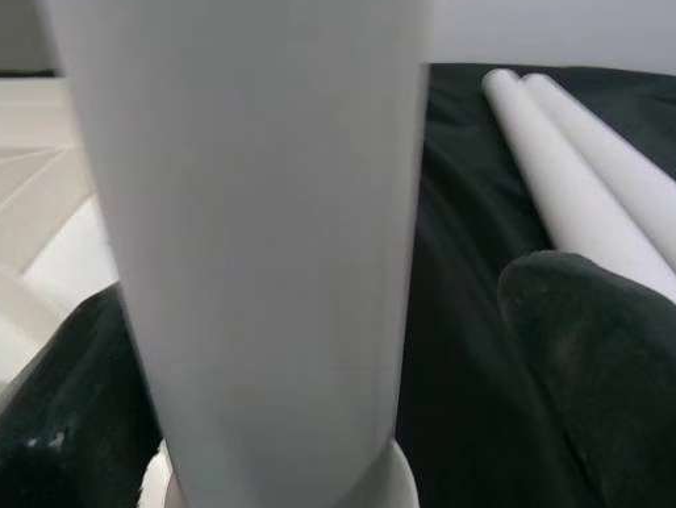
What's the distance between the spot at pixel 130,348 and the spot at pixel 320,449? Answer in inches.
approximately 1.1 inches

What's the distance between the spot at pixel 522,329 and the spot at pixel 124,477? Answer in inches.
approximately 2.4 inches

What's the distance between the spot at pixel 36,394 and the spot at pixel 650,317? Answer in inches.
approximately 3.0 inches

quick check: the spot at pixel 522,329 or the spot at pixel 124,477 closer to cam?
the spot at pixel 124,477

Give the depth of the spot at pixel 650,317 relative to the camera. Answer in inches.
approximately 2.8 inches

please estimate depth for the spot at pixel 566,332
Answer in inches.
approximately 3.1 inches

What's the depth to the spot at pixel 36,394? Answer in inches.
approximately 2.4 inches

